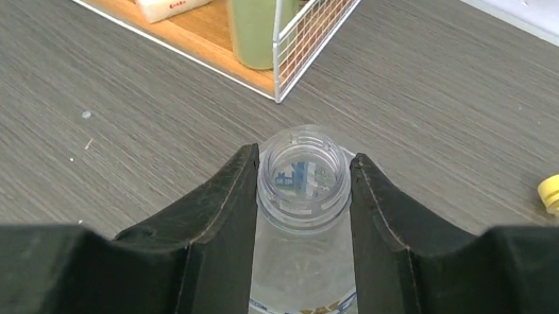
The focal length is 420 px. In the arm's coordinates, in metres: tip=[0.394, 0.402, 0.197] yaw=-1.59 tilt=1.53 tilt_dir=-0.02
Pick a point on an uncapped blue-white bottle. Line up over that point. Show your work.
Uncapped blue-white bottle: pixel (302, 281)
Spot straight below the gripper: (304, 161)
Error right in the image: about 0.001 m
Error up in the image: about -0.036 m
Image right, in the arm's axes = (cos(yaw), sin(yaw)) = (cos(-1.59), sin(-1.59)) = (-0.019, -1.000)
Image up, in the arm's axes = (-sin(yaw), cos(yaw)) = (1.000, -0.019)
Move = error right * image right + error up * image up = 0.001 * (-0.019, -1.000) + (-0.036) * (1.000, -0.019) = (-0.036, 0.000) m
New position = tip + move = (0.394, 0.402) + (-0.036, 0.000) = (0.358, 0.402) m
Length of the move = sqrt((-0.036)^2 + 0.000^2) = 0.036 m
Lined up to begin with (within 0.02 m)? 0.036 >= 0.02, so no
